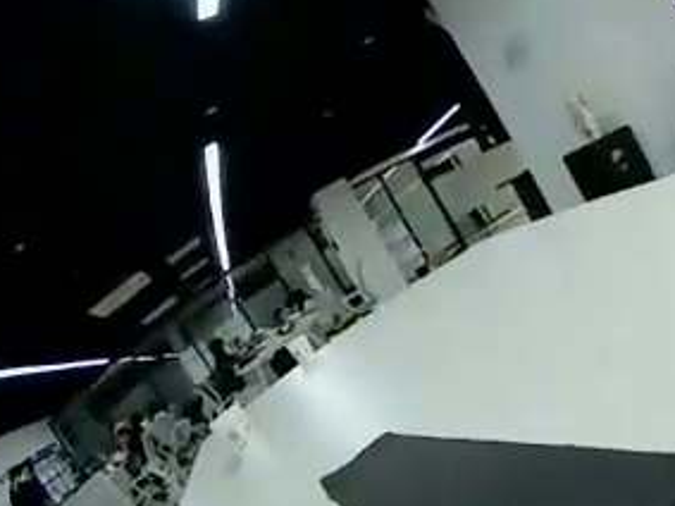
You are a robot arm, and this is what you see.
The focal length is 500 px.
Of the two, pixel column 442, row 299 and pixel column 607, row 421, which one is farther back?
pixel column 442, row 299

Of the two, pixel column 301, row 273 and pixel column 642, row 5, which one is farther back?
pixel column 301, row 273

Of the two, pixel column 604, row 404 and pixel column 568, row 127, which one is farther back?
pixel column 568, row 127

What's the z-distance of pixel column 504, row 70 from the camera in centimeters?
288 centimeters

